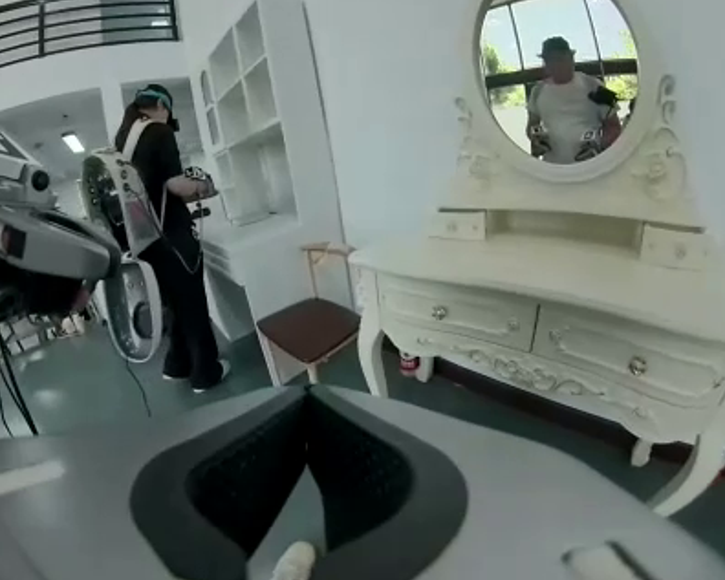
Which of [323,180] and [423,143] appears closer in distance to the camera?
[423,143]

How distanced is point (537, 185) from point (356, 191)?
848mm

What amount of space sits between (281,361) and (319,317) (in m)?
0.384

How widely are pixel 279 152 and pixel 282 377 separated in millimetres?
1391

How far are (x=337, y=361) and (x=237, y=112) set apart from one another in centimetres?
176.6

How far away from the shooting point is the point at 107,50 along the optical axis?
151.3cm

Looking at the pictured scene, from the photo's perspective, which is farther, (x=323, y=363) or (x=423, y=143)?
(x=323, y=363)

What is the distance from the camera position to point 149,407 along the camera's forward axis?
1.332 metres

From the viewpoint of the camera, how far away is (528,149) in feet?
2.578

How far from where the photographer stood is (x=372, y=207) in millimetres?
1334

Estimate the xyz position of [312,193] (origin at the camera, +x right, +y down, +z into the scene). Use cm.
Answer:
(-24.9, -49.6, 133.7)

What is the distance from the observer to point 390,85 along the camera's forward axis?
0.977 metres

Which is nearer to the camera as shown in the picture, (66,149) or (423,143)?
(423,143)

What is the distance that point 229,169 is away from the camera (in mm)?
1690

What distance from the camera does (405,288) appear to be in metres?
0.739

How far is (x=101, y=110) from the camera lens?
6.012 ft

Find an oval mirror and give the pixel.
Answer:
[568,72]

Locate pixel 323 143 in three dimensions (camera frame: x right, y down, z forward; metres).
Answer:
(-0.188, -0.767, 1.316)
